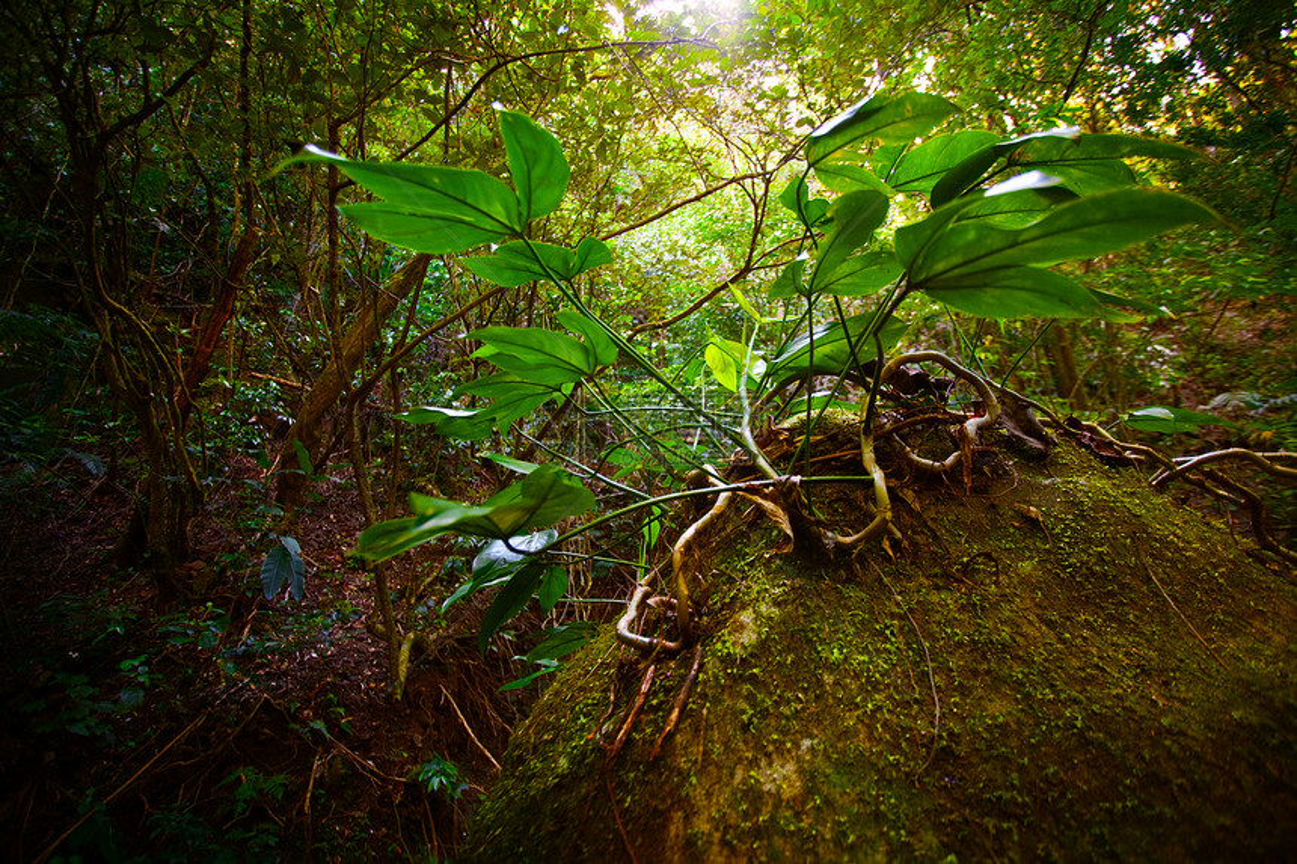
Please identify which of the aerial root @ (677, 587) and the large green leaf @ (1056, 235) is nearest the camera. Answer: the large green leaf
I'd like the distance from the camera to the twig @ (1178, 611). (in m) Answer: 0.461 meters
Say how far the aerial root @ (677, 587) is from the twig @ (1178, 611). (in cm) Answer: 41.3 centimeters
